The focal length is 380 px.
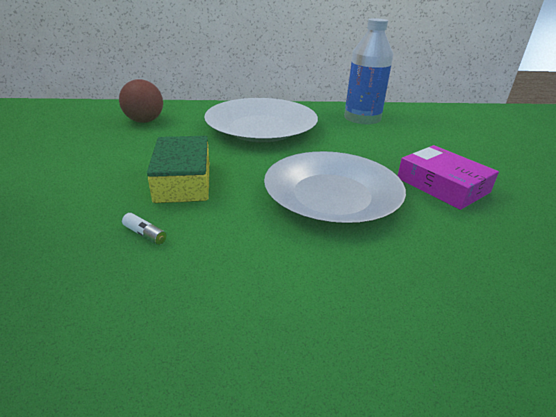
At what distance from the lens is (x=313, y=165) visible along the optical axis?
1.597 ft

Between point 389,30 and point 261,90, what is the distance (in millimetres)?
345

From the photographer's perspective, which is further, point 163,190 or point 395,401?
point 163,190

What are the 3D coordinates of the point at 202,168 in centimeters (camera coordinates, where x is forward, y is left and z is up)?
(40.9, 8.1, 4.3)

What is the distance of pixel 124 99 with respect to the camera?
1.886 feet

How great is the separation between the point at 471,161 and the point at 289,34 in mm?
614

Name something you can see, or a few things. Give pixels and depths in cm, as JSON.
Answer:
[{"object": "bottle", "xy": [369, 75], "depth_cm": 59.9}, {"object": "plate", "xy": [335, 187], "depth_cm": 45.6}, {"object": "battery", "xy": [144, 229], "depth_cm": 36.2}]

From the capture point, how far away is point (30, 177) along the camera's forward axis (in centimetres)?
46.1

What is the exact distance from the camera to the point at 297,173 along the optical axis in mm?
472

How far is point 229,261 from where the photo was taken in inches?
13.62

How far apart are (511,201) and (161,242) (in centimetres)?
39.9

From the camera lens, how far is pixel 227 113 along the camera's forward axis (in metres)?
0.63

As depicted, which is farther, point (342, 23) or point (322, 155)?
point (342, 23)

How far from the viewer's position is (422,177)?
1.494 feet

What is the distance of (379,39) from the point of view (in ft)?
1.91

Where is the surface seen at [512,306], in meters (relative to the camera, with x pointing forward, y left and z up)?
(0.311, -0.192, -0.081)

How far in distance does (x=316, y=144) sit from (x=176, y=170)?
24.0 centimetres

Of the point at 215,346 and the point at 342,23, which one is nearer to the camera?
the point at 215,346
